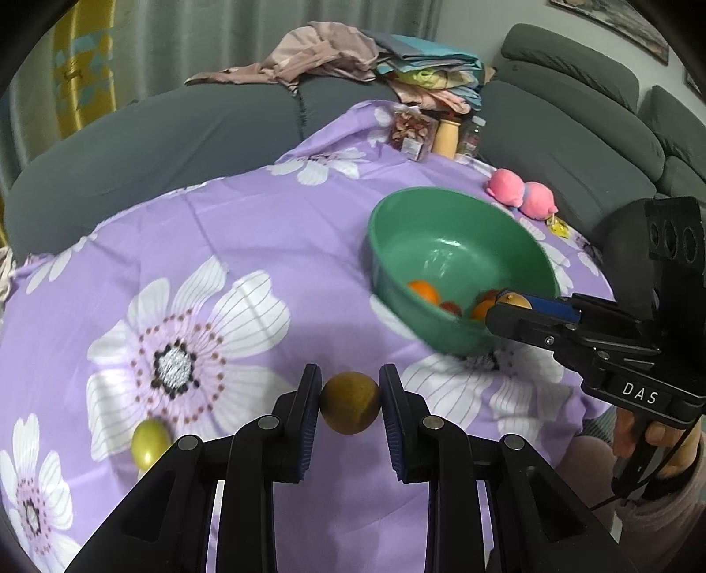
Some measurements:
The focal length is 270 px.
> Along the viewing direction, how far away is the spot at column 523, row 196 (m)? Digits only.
0.50
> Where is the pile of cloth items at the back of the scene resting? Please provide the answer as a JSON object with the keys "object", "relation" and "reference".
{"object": "pile of cloth items", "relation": "on", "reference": "sofa"}
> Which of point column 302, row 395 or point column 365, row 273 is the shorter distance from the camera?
point column 302, row 395
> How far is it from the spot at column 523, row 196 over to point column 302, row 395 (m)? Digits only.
0.64
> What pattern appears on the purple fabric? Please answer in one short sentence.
The purple fabric is printed with large white flowers.
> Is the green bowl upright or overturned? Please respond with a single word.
Upright
